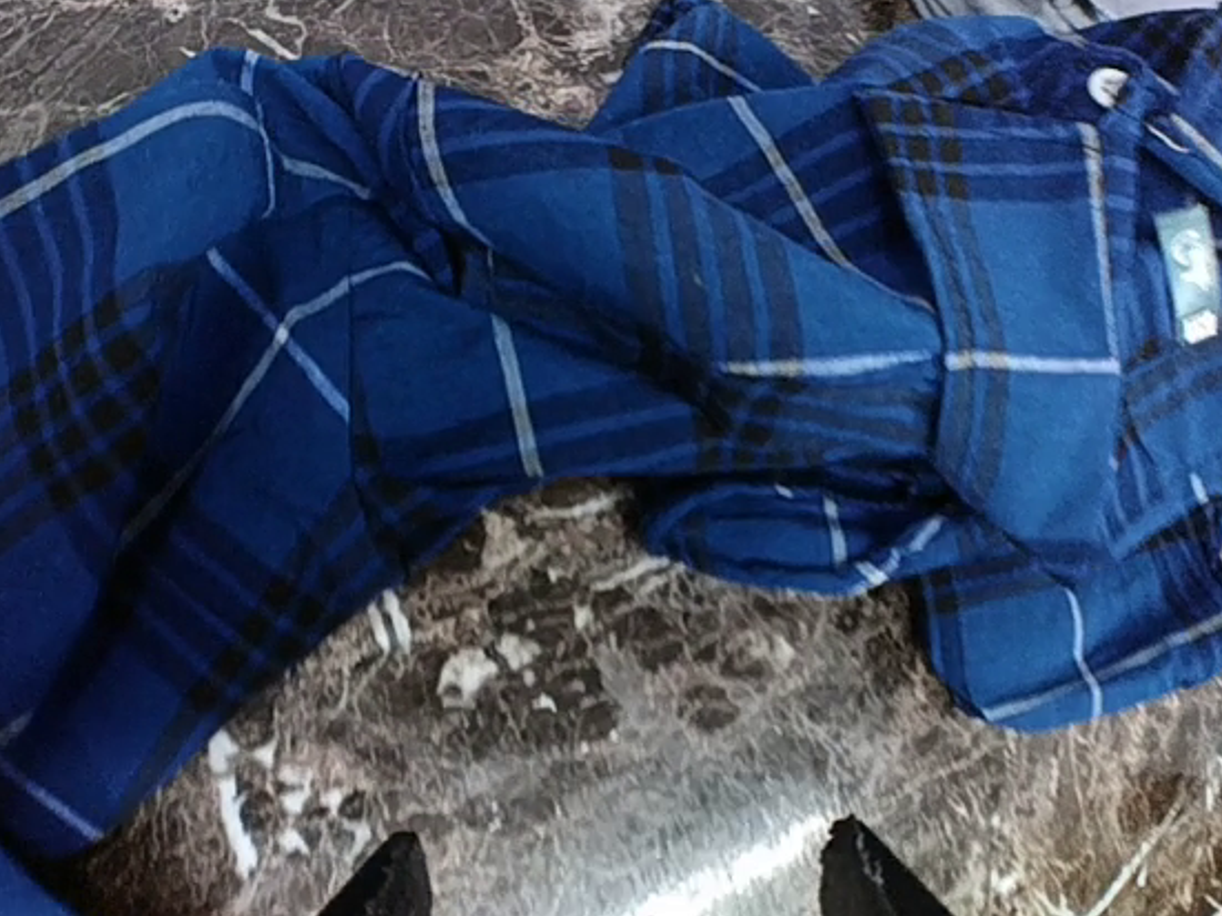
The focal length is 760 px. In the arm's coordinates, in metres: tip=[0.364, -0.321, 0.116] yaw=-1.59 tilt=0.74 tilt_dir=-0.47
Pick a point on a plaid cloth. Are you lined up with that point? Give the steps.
Plaid cloth: at (307, 309)
Where the gripper would land if lowered vertically: (483, 758)
Offset right in the image: about -0.049 m
Offset up in the image: about 0.104 m
Image right, in the arm's axes = (cos(yaw), sin(yaw)) = (cos(-1.59), sin(-1.59)) = (-0.019, -1.000)
Image up, in the arm's axes = (-sin(yaw), cos(yaw)) = (1.000, -0.019)
Move = offset right * image right + offset up * image up = -0.049 * (-0.019, -1.000) + 0.104 * (1.000, -0.019) = (0.105, 0.047) m
Goal = tip + move = (0.364, -0.321) + (0.105, 0.047) = (0.469, -0.274) m
Distance to move = sqrt(0.105^2 + 0.047^2) = 0.115 m
Lined up (within 0.02 m)? 0.115 >= 0.02, so no
